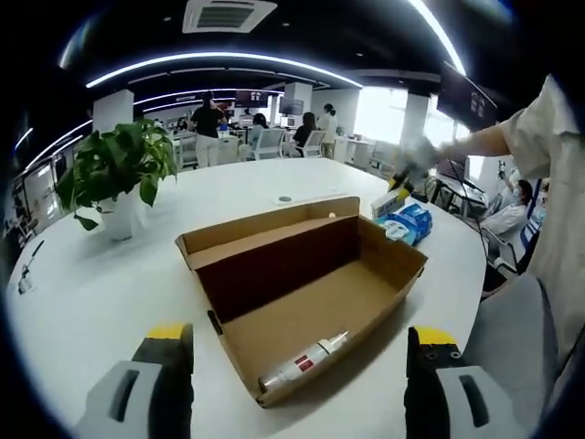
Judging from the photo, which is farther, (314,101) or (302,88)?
(314,101)

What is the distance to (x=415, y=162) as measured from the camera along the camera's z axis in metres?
0.414

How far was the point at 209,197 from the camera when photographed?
0.566m

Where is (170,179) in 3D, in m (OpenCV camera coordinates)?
(-0.606, -0.267, 0.715)

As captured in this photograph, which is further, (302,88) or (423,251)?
(302,88)

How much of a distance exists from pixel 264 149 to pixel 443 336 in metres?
2.793

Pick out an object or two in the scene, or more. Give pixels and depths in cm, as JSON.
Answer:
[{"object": "box", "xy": [302, 288], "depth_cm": 30.0}, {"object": "tube", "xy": [302, 362], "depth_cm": 17.3}]

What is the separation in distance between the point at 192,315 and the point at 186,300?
0.033 m

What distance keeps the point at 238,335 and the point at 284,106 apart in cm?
375.1

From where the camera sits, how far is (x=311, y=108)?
5332 millimetres

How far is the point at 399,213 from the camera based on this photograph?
49.7cm

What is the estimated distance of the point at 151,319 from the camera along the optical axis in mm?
205

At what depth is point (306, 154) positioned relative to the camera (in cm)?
282.1

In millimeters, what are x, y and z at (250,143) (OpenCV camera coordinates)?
(-729, -1361, 2488)

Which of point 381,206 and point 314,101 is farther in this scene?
point 314,101

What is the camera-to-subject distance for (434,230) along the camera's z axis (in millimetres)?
535

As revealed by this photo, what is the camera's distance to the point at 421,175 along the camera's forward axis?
428mm

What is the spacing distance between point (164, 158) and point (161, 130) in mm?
102
